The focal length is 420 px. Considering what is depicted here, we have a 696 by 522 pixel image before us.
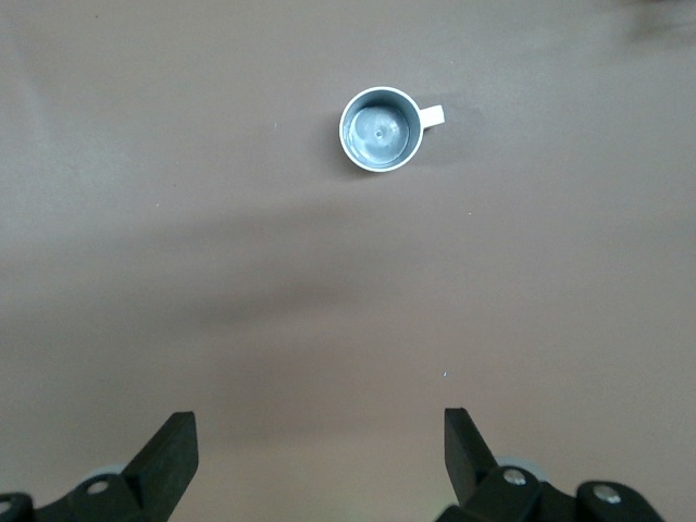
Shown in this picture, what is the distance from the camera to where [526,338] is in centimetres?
56.8

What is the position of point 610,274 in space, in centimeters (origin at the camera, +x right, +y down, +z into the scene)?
(33.6, 1.5, 54.0)

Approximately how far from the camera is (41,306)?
0.592 m

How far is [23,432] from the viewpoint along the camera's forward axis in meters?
0.647

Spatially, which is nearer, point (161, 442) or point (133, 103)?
point (161, 442)

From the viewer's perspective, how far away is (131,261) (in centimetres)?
57.0

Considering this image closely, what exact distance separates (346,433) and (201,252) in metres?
0.332

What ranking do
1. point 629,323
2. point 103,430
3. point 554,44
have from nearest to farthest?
point 554,44 < point 629,323 < point 103,430

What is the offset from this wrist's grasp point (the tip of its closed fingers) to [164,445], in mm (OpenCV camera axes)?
(-45, -5, -39)

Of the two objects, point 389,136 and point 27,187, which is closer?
point 389,136

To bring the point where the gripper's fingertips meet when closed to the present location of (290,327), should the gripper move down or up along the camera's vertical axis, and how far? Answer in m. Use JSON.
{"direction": "down", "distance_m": 0.030}

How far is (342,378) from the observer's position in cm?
59.7

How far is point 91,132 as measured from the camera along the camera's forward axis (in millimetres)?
530

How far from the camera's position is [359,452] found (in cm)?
62.6

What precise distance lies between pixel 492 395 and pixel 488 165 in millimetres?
316

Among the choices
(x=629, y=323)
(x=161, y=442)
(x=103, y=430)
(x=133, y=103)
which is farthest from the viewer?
(x=103, y=430)

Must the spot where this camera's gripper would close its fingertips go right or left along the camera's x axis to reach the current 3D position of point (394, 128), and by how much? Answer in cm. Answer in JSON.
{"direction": "right", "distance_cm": 6.2}

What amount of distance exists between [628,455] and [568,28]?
58.0 cm

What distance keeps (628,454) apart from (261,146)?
2.193 ft

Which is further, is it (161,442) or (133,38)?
(133,38)

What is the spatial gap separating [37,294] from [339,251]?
43.3cm

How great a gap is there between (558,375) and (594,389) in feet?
0.183

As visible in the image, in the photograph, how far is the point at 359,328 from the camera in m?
0.577

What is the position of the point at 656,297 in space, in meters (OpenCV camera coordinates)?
(0.399, 0.045, 0.544)

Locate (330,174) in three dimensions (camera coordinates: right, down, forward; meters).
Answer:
(-0.026, -0.111, 0.529)

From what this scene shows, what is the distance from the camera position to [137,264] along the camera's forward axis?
0.570 meters

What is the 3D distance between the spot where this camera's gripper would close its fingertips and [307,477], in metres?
0.552
